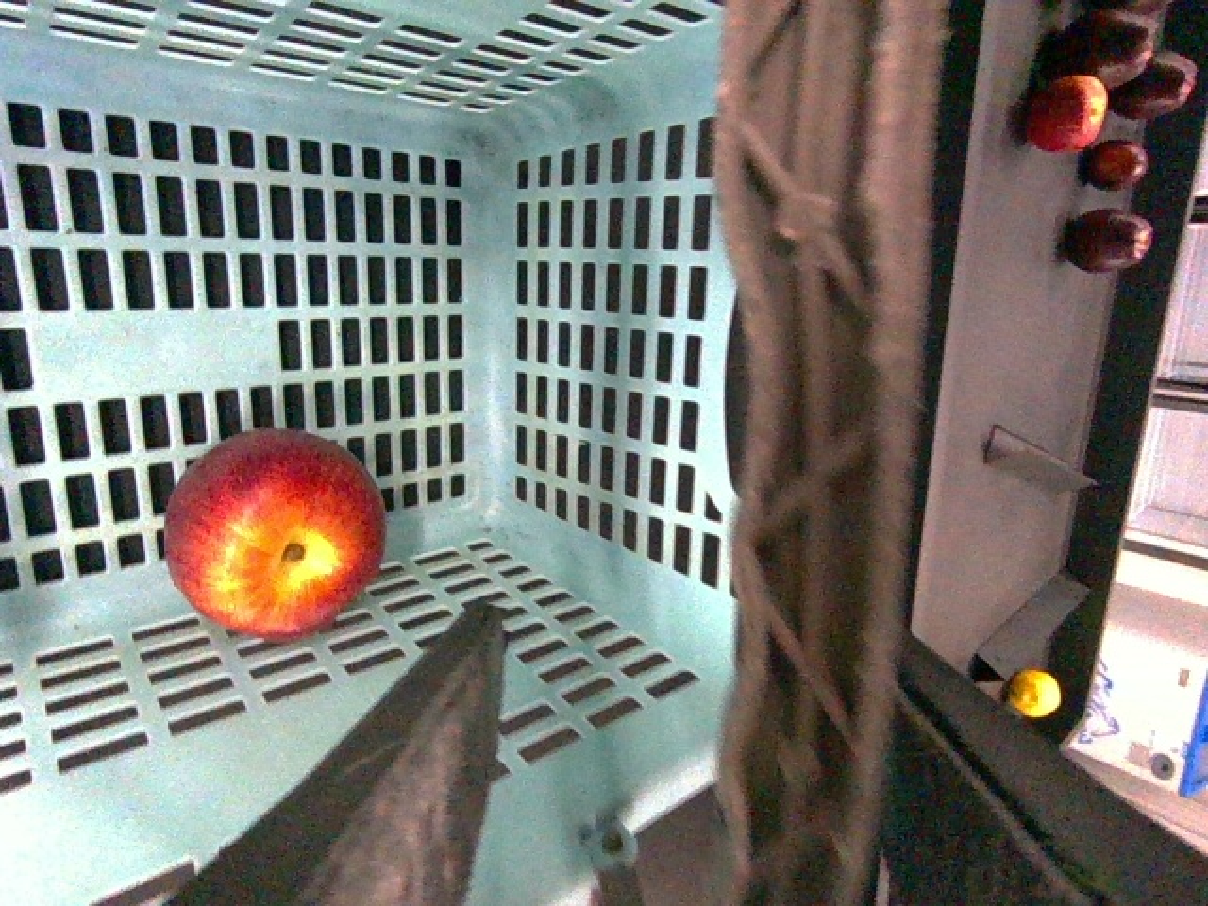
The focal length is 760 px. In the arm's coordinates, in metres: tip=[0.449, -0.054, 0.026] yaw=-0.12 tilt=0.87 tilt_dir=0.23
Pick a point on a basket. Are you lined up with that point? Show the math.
Basket: at (412, 231)
Where the gripper would land if lowered vertically: (80, 384)
Error right in the image ~ 0.132 m
Error up in the image ~ 0.059 m
Image right, in the arm's axes = (cos(yaw), sin(yaw)) = (cos(-0.12), sin(-0.12)) = (0.993, -0.120)
Image up, in the arm's axes = (-sin(yaw), cos(yaw)) = (0.120, 0.993)
Move = error right * image right + error up * image up = 0.132 * (0.993, -0.120) + 0.059 * (0.120, 0.993) = (0.138, 0.043) m
New position = tip + move = (0.449, -0.054) + (0.138, 0.043) = (0.587, -0.011) m
Distance to move = sqrt(0.138**2 + 0.043**2) = 0.145 m
Lined up (within 0.02 m)? 0.145 >= 0.02, so no
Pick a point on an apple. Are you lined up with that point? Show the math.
Apple: at (274, 527)
Where the gripper would land if lowered vertically: (80, 384)
Error right in the image ~ 0.037 m
Error up in the image ~ -0.048 m
Image right, in the arm's axes = (cos(yaw), sin(yaw)) = (cos(-0.12), sin(-0.12)) = (0.993, -0.120)
Image up, in the arm's axes = (-sin(yaw), cos(yaw)) = (0.120, 0.993)
Move = error right * image right + error up * image up = 0.037 * (0.993, -0.120) + (-0.048) * (0.120, 0.993) = (0.031, -0.052) m
New position = tip + move = (0.449, -0.054) + (0.031, -0.052) = (0.480, -0.106) m
Distance to move = sqrt(0.031**2 + (-0.052)**2) = 0.061 m
Lined up (within 0.02 m)? 0.061 >= 0.02, so no
